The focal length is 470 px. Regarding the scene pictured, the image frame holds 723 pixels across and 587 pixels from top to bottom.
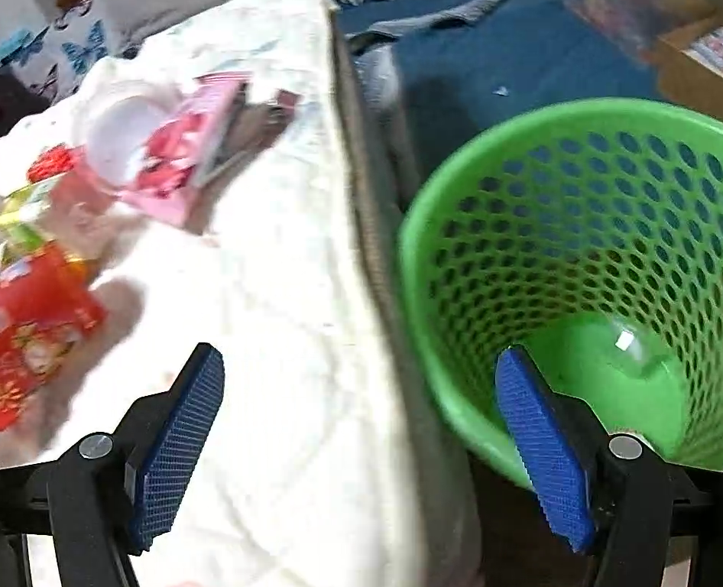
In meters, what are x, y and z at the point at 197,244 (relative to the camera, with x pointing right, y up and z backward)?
(-0.098, 0.028, -0.270)

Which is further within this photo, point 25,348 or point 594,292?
point 594,292

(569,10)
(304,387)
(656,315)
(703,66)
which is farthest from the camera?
(569,10)

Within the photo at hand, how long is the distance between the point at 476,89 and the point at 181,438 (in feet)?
2.782

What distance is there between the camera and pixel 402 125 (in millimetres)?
798

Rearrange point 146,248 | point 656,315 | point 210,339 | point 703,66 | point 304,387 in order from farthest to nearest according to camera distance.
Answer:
1. point 703,66
2. point 656,315
3. point 146,248
4. point 210,339
5. point 304,387

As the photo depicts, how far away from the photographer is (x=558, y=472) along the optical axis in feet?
0.258

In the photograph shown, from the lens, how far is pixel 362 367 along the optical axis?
190 mm

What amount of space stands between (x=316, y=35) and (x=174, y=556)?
0.433m

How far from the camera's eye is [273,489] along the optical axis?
17.0 centimetres

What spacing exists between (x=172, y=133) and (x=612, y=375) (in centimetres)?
43.7

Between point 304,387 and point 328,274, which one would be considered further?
point 328,274

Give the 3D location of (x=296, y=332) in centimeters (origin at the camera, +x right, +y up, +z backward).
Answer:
(-2.9, -1.8, -21.0)

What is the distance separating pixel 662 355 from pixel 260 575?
16.08 inches

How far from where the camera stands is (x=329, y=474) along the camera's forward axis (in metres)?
0.168

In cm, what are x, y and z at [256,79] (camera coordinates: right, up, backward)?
(-9.5, 18.9, -38.4)

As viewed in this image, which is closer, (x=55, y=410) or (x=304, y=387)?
(x=304, y=387)

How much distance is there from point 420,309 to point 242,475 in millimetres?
117

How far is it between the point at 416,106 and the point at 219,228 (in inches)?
25.65

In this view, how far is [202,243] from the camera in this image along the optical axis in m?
0.268

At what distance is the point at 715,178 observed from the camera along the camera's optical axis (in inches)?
9.98

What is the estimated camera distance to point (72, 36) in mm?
1351

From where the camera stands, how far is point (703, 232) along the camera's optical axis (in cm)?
28.7
